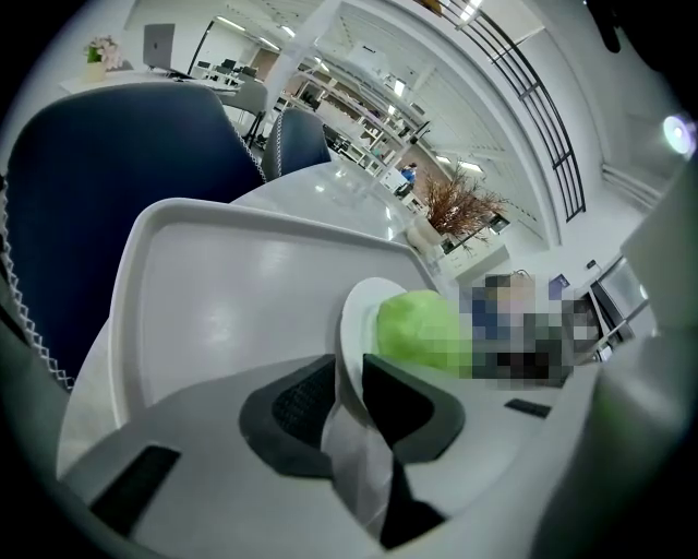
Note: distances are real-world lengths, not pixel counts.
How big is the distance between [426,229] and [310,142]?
0.474m

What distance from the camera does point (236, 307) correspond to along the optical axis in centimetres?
10.7

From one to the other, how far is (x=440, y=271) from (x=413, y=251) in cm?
28.5

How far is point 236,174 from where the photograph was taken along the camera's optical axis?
264 mm

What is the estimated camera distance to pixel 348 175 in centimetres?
51.4

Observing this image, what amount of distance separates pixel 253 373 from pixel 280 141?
47.9 cm

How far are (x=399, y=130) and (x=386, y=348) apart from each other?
2.694 meters

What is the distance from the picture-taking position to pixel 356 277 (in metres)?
0.204

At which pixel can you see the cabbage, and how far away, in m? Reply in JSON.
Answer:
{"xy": [420, 328], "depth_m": 0.123}

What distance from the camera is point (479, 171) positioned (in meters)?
3.118

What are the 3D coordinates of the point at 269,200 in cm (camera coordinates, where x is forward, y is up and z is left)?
(20.3, 10.5, 10.6)

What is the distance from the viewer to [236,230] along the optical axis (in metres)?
0.136

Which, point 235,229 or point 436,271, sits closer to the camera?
point 235,229

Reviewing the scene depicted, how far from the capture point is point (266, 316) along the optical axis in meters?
0.118

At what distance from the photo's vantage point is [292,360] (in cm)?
11.2

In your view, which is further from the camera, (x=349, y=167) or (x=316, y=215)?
(x=349, y=167)

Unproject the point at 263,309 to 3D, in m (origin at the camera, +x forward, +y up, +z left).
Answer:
(0.119, -0.025, 0.065)
